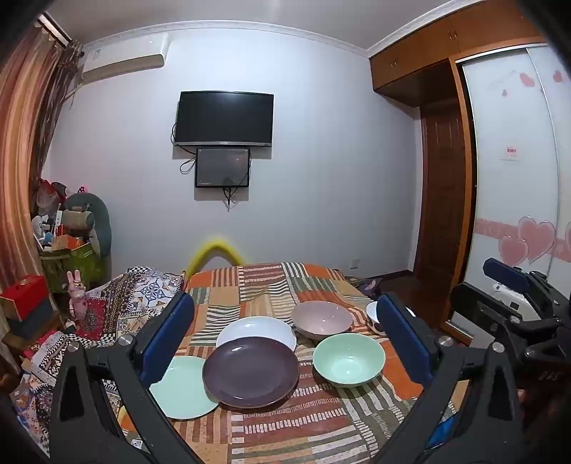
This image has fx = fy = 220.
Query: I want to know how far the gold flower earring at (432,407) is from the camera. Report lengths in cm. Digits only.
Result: not in view
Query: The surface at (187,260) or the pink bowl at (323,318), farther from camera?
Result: surface at (187,260)
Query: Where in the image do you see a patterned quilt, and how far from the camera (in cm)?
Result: (121,303), 66.2 centimetres
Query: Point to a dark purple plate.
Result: (251,373)
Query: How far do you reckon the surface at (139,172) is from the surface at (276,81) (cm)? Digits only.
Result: 132.9
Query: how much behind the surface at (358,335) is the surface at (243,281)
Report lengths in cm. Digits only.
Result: 49.5
